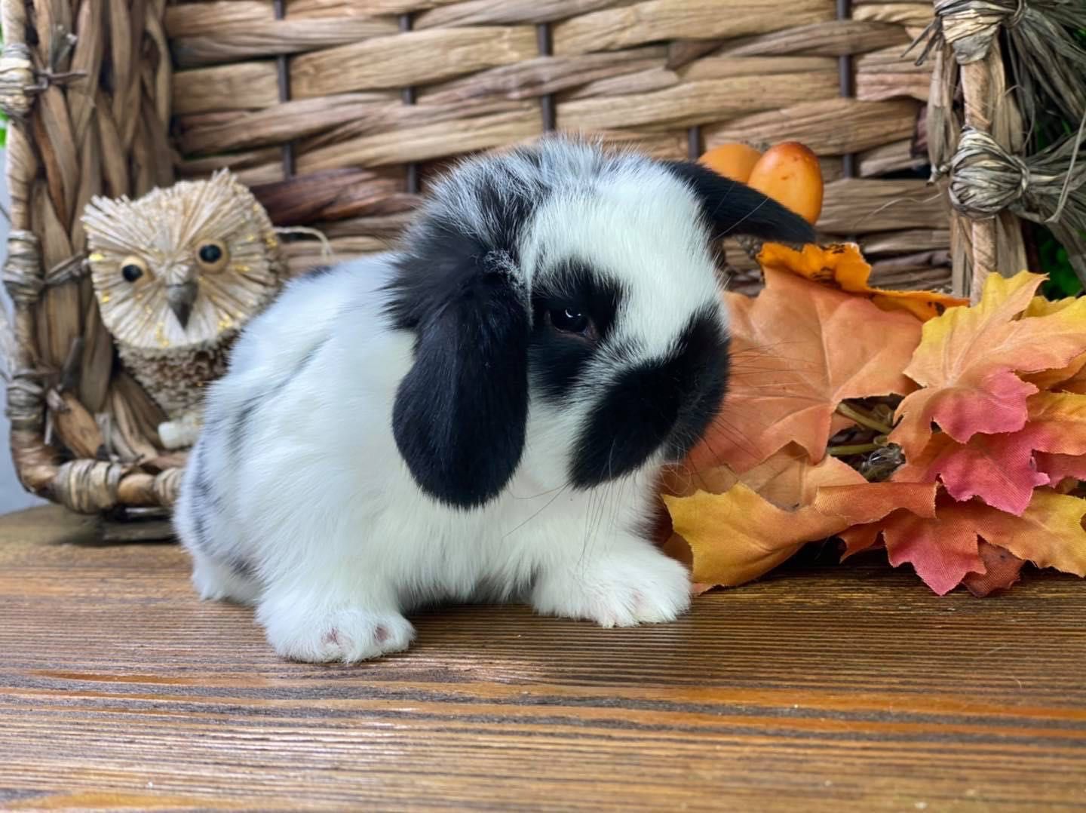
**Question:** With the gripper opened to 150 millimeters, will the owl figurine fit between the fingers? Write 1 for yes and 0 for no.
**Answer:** 1

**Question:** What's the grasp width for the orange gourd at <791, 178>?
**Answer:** 27 millimeters.

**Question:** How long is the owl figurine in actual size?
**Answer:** 98 millimeters.

